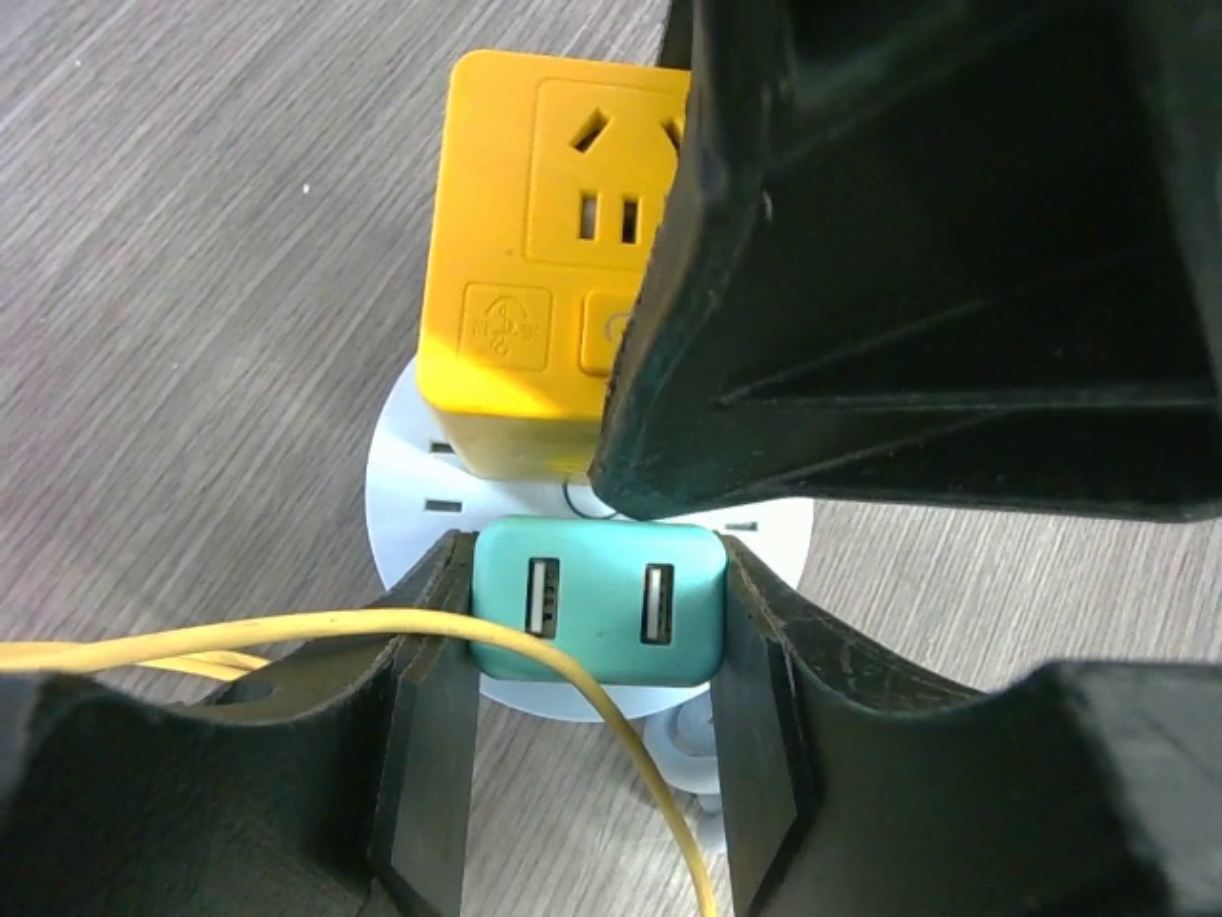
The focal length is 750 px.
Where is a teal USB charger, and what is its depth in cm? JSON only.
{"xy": [625, 597], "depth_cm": 11.7}
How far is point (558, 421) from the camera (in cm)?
10.8
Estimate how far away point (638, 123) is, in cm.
11.5
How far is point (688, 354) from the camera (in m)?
0.07
